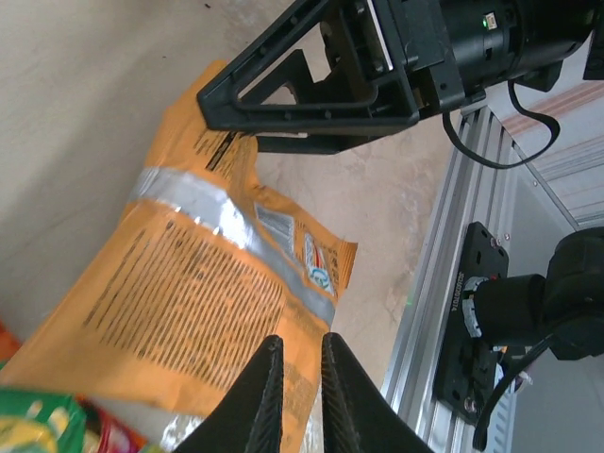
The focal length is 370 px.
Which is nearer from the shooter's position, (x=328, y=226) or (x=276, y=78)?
(x=276, y=78)

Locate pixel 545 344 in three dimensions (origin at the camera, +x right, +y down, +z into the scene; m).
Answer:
(0.190, 0.092, 0.278)

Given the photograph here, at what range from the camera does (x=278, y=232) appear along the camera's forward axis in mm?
208

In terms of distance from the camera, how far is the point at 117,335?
12.2cm

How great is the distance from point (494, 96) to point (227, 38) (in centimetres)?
40.6

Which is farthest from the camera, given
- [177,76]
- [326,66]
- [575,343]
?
[326,66]

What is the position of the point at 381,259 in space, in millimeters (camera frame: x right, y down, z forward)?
(71, 30, 312)

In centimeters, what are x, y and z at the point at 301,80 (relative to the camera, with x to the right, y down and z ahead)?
(0.2, -6.9, 17.8)

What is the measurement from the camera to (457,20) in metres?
0.166

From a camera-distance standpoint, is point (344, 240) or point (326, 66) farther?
point (326, 66)

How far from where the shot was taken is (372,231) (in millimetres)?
314

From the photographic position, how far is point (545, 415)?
0.404m

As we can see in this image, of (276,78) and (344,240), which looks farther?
(344,240)

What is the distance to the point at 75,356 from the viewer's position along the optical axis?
11.5 centimetres

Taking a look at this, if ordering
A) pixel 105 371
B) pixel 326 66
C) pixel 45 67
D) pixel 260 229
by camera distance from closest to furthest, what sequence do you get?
pixel 105 371 → pixel 260 229 → pixel 45 67 → pixel 326 66

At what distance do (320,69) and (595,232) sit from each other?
10.32 inches

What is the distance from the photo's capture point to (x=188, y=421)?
0.631 ft

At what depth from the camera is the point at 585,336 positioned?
0.262 m

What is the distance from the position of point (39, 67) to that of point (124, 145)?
5.7 centimetres

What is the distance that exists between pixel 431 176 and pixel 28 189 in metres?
0.349

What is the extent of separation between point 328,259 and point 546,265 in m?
0.430

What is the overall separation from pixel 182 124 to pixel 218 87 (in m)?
0.028

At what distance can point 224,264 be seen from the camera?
0.479 feet
